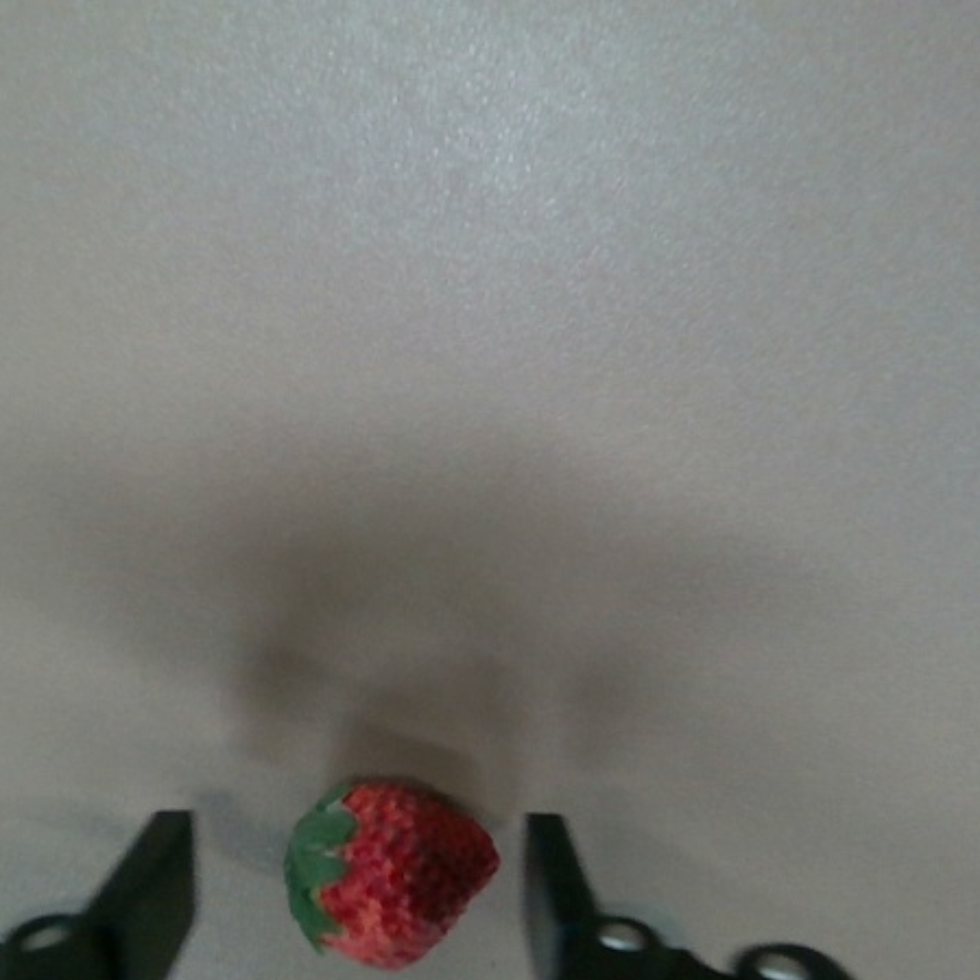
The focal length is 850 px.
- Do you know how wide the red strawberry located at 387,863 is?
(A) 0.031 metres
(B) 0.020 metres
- A
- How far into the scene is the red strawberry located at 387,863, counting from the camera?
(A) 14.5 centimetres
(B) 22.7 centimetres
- A
